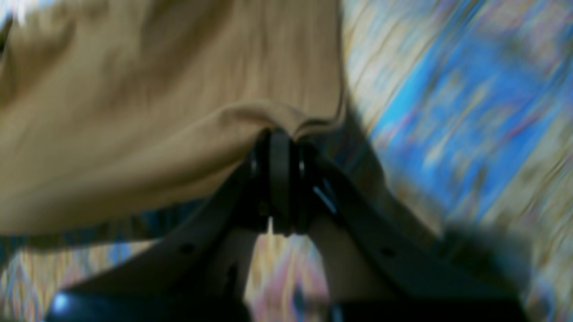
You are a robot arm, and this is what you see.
- the t-shirt at <134, 112> depth: 235 mm.
- pixel <495, 122> z distance from camera: 159 mm.
- depth at pixel <540, 205>: 149 mm.
